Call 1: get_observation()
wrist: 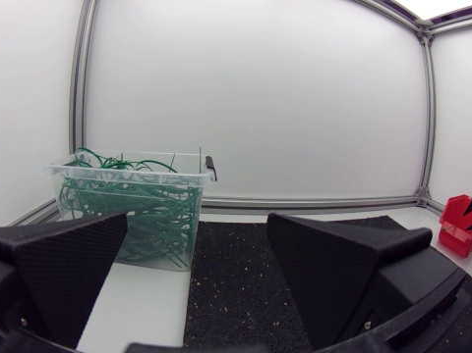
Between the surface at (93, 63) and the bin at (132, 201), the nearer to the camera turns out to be the bin at (132, 201).
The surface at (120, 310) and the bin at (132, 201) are 161 mm apart.
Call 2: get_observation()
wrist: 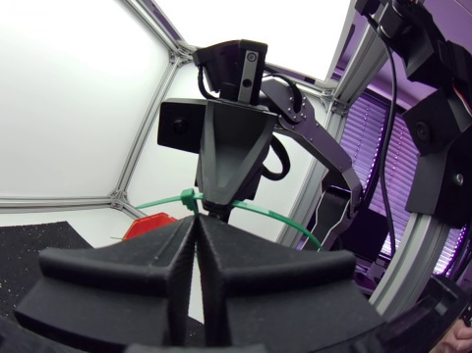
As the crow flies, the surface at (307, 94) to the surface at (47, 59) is 901 mm.
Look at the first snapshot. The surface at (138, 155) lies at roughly 434 mm from the camera.
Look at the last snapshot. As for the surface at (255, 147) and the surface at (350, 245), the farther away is the surface at (350, 245).
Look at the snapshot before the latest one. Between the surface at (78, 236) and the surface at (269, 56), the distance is 651 mm.
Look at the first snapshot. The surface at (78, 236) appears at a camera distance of 62 mm.
